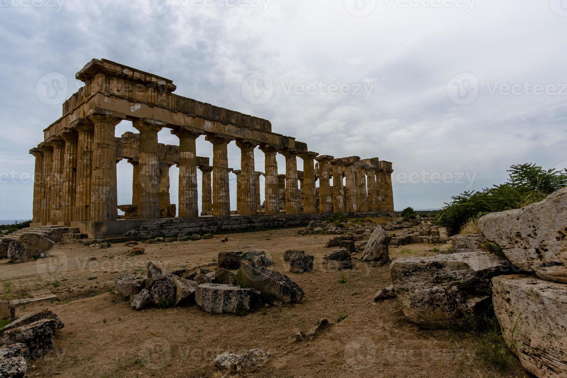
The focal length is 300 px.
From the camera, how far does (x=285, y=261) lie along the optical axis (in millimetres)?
8938

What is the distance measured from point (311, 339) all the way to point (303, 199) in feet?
111

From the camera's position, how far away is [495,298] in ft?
10.9

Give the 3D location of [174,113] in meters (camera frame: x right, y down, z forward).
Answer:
(-6.86, -4.76, 19.00)

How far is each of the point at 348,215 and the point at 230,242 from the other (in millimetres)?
18526

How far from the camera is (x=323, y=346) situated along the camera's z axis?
362 centimetres

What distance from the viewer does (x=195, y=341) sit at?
401 centimetres

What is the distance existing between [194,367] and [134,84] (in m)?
17.5

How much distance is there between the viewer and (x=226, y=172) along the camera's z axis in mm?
21719

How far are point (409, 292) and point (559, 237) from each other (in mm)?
1729

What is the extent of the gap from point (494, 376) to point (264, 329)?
2753 millimetres

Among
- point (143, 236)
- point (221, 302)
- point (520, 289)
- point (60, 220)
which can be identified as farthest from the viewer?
point (60, 220)

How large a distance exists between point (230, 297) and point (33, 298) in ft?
13.2

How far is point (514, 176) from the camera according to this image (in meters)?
9.60

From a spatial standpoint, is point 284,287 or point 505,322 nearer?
point 505,322

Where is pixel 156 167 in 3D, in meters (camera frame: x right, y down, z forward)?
(-7.57, -1.26, 17.98)

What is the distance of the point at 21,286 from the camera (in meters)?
6.84

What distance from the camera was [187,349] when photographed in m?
3.79

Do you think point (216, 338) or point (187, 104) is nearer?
point (216, 338)

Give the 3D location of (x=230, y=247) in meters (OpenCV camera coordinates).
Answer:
(-2.17, 2.41, 12.40)

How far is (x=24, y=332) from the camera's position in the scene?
12.1 feet

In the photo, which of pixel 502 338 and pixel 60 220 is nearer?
pixel 502 338

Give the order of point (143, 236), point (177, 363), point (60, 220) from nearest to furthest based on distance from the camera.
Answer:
point (177, 363), point (143, 236), point (60, 220)
